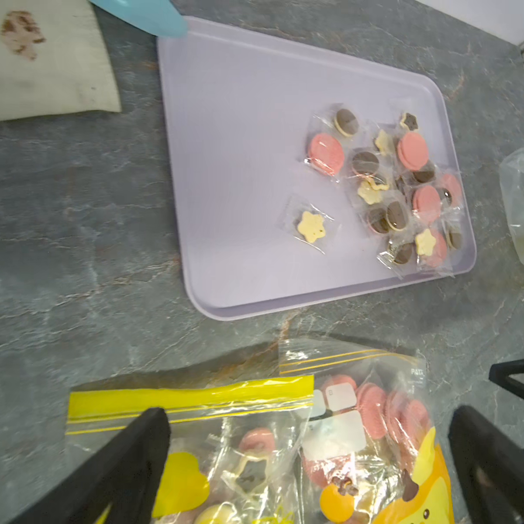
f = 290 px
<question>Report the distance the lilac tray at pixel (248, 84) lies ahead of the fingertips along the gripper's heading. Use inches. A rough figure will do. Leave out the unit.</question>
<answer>11</answer>
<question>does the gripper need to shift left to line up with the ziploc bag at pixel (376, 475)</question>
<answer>nope</answer>
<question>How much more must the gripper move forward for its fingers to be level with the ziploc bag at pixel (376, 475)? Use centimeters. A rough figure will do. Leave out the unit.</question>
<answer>8</answer>
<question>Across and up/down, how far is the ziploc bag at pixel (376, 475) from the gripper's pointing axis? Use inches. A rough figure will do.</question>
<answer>right by 2 / down by 7</answer>
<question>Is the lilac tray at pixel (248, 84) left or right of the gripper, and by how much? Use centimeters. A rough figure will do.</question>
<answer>left by 6</answer>
